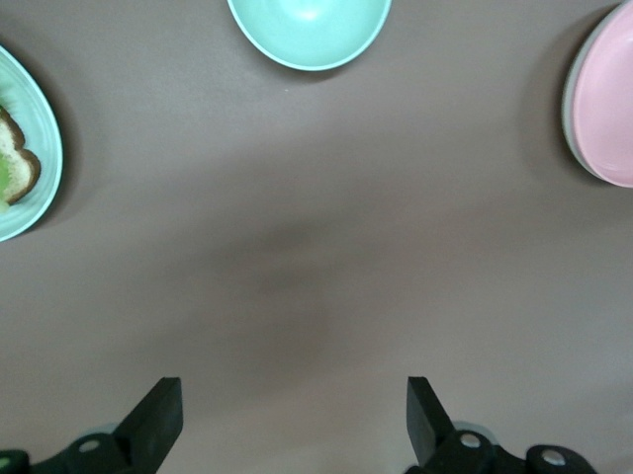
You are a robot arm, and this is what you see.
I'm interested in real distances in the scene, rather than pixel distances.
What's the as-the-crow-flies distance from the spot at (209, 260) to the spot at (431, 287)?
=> 262mm
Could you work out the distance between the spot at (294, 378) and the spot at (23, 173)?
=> 357mm
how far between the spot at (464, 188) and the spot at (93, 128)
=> 384mm
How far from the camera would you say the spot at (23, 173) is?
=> 342mm
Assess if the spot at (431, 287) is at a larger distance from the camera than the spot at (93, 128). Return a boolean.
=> true
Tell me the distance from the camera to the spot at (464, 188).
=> 429mm
